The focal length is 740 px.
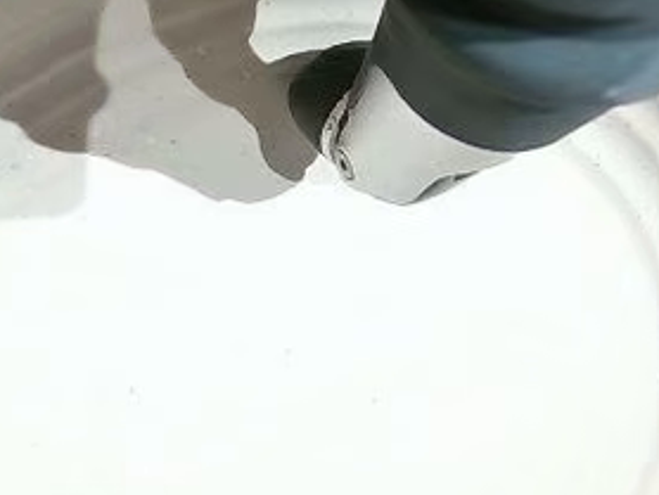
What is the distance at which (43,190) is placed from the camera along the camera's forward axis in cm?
11.9

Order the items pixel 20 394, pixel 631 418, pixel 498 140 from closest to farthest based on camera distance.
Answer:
pixel 498 140, pixel 20 394, pixel 631 418

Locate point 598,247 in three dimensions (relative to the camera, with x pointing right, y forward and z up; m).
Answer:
(0.054, 0.162, 0.001)

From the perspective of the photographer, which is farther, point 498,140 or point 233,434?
point 233,434

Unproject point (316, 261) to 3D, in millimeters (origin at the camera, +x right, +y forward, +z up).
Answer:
(-3, 141, -2)

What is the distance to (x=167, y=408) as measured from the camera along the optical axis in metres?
0.137

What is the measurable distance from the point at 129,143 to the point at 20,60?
0.023 metres

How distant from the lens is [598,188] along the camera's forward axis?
158 mm

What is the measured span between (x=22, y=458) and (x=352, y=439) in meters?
0.063

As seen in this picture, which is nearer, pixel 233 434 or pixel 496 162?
pixel 496 162

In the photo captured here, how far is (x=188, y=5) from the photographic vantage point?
111mm

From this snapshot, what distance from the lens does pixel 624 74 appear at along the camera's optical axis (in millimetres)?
67

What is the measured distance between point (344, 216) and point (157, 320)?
0.130 ft

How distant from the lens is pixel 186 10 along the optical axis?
11.1 cm

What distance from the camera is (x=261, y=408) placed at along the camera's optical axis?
0.475 ft

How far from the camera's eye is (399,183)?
0.343 ft

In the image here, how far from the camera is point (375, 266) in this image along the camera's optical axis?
14.6cm

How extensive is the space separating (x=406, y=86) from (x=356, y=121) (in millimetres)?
19

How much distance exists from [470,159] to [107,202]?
0.210 feet

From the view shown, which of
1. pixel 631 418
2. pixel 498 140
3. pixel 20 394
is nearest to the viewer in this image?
pixel 498 140

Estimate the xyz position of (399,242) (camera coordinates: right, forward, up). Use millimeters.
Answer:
(13, 147, 1)

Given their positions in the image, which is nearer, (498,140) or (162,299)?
(498,140)

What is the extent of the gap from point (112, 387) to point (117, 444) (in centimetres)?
1.1
